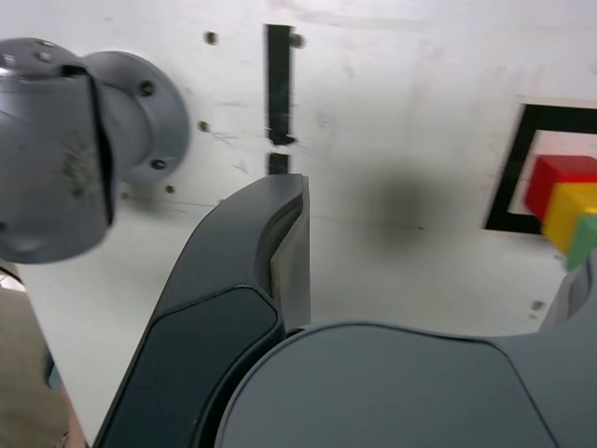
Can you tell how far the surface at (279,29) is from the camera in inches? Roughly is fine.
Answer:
around 10 inches
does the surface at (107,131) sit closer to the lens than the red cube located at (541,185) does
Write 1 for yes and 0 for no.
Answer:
1
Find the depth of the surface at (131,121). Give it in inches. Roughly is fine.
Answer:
around 10 inches
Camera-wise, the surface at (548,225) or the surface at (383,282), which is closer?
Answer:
the surface at (548,225)
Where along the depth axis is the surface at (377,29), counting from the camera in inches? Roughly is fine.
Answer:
around 10 inches
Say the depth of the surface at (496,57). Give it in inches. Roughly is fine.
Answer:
around 10 inches
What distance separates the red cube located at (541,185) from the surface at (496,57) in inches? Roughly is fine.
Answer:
around 4 inches
